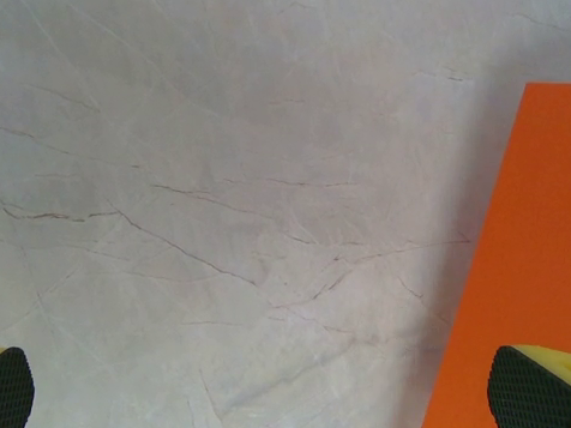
[request] Relative to where the hand is now, is the paper at pixel (550, 277) left or right?
[reply] Right.
[request] What's the approach distance from the fingertips to the paper at pixel (550, 277)?
[reply] 3.2 inches.
